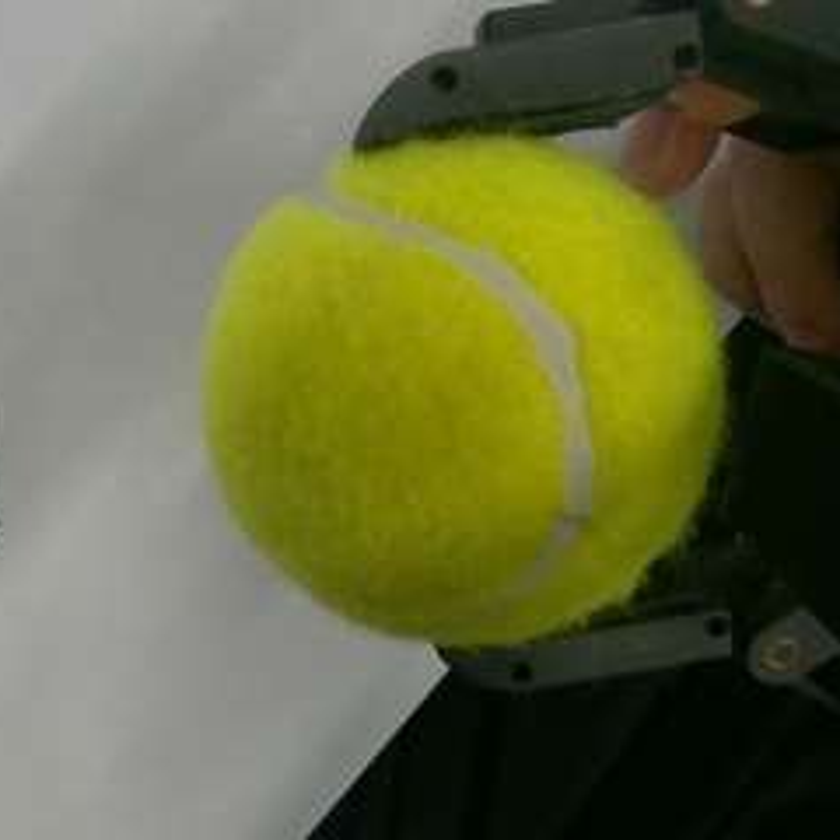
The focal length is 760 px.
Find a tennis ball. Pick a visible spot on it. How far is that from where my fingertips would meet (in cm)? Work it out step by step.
Where the fingertips would meet: at (359, 387), depth ≈ 10.8 cm
Tennis ball: at (463, 358), depth ≈ 7.3 cm
Forward = object depth − fingertip depth = 7.3 − 10.8 = -3.5 cm
Right of the fingertips ≈ 0.8 cm
Down from the fingertips ≈ -0.1 cm
Straight-line distance = √(forward² + right² + down²) = √((-3.5)² + 0.8² + (-0.1)²) = 3.6 cm
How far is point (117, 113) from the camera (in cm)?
17.3
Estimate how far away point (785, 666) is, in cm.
11.4
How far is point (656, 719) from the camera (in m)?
0.301
